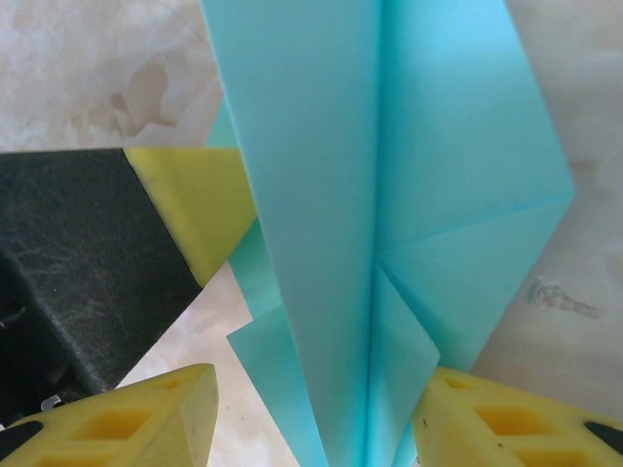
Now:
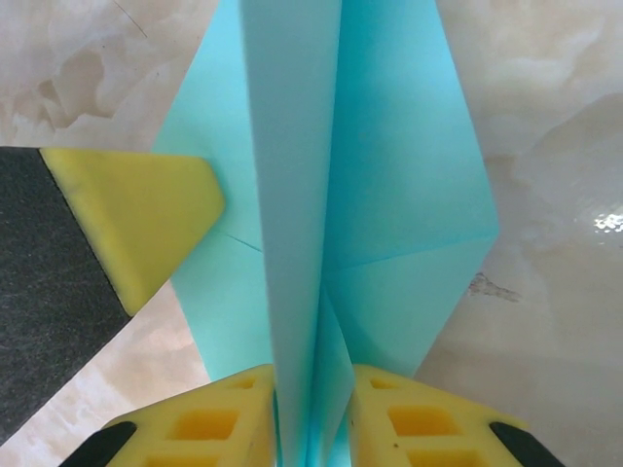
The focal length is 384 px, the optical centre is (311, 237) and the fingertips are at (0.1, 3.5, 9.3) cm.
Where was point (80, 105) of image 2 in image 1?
[147, 115]
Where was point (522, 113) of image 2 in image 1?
[609, 112]
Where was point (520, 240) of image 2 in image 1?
[603, 252]
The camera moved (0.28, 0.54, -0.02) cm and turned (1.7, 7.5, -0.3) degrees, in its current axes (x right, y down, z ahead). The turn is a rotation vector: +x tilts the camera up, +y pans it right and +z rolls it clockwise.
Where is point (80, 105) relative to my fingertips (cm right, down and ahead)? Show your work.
In image 1: (147, 115)
Lens distortion: small
With the camera's turn undone = (147, 115) rotated by (-1.7, -7.5, 0.3) degrees = (86, 119)
Disparity in y = 119 − 105 = 14 px
Pixels from centre = 119 − 237 = -118 px
Depth = (focal length × move down − pixels from centre × move ahead) / disparity = (384 × 0.54 − (-118) × (-0.02)) / 14 = (207.36 − 2.36) / 14 = 205 / 14 = 14.6 cm
Right of the camera = (x − centre x) × depth / focal length = (80 − 311) × 14.6 / 384 = -8.8 cm
Down from the camera = (y − centre y) × depth / focal length = (105 − 237) × 14.6 / 384 = -5.0 cm
Offset = (right, down, depth) − fingertips = (-8.8, -5.0, 14.6) − (0.1, 3.5, 9.3) = (-8.9, -8.5, 5.3) cm
Is that point where the fingertips would close? no
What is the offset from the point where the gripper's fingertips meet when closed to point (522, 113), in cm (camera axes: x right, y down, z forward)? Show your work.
In image 1: (609, 112)
Lens distortion: small
With the camera's turn undone = (609, 112) rotated by (-1.7, -7.5, 0.3) degrees = (534, 136)
Disparity in y = 136 − 113 = 23 px
Pixels from centre = 136 − 237 = -101 px
Depth = (focal length × move down − pixels from centre × move ahead) / disparity = (384 × 0.54 − (-101) × (-0.02)) / 23 = (207.36 − 2.02) / 23 = 205.34 / 23 = 8.9 cm
Right of the camera = (x − centre x) × depth / focal length = (522 − 311) × 8.9 / 384 = 4.9 cm
Down from the camera = (y − centre y) × depth / focal length = (113 − 237) × 8.9 / 384 = -2.9 cm
Offset = (right, down, depth) − fingertips = (4.9, -2.9, 8.9) − (0.1, 3.5, 9.3) = (4.8, -6.4, -0.4) cm
Is that point where the fingertips would close? no
